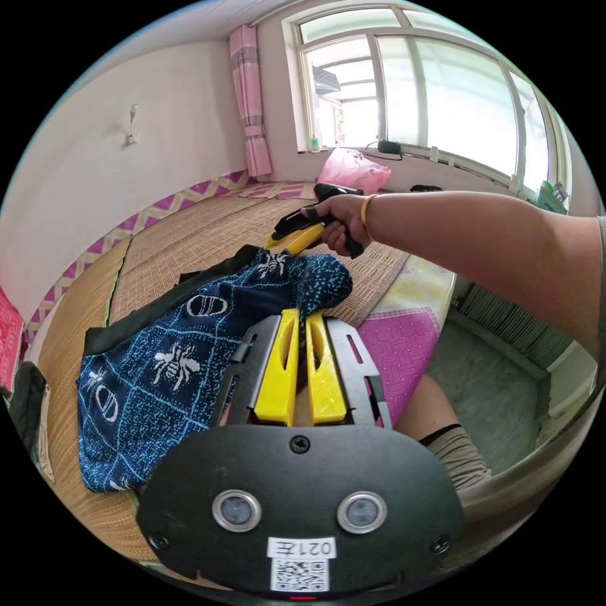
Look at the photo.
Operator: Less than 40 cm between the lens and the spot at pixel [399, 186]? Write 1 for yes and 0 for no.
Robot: 0
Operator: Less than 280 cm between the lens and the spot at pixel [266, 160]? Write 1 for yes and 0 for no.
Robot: 1
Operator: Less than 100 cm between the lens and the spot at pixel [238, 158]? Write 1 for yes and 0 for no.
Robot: 0
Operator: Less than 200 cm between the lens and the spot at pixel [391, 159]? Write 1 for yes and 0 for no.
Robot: 1
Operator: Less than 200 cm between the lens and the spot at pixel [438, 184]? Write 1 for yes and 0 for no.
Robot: 1
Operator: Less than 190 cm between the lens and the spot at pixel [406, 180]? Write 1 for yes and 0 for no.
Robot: 1
